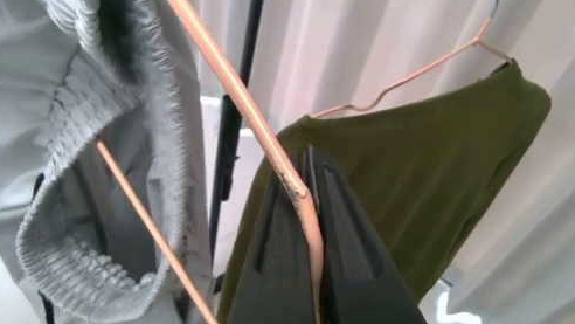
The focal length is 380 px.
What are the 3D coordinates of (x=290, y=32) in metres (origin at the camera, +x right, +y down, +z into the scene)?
(0.008, -0.532, 1.557)

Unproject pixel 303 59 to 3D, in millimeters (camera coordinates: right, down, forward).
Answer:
(60, -415, 1537)

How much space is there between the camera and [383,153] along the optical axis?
0.46m

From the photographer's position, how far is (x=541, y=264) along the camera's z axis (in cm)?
109.6

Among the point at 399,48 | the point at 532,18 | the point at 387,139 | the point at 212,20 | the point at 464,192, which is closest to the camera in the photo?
the point at 387,139

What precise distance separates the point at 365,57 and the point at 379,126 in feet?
3.23

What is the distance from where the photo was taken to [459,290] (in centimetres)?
131.1

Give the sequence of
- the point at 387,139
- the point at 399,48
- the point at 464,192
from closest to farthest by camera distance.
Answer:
the point at 387,139, the point at 464,192, the point at 399,48

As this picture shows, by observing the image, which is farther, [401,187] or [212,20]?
[212,20]

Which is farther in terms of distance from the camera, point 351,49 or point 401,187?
point 351,49

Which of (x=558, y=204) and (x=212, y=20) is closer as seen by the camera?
(x=558, y=204)

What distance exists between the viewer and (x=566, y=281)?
1042mm

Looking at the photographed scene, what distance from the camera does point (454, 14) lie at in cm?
107.8

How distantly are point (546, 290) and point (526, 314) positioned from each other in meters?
0.11

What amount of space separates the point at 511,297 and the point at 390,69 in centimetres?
82.9

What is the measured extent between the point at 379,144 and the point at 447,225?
25.1cm

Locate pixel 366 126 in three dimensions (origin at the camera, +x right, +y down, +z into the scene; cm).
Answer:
(8.7, -3.9, 42.9)

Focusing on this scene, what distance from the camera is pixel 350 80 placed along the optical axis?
1.41 m

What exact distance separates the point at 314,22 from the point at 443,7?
0.47 metres

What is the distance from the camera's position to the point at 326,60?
1374 millimetres

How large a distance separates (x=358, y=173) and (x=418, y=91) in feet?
2.89

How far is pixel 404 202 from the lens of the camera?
52.9cm

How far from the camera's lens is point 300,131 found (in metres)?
0.40
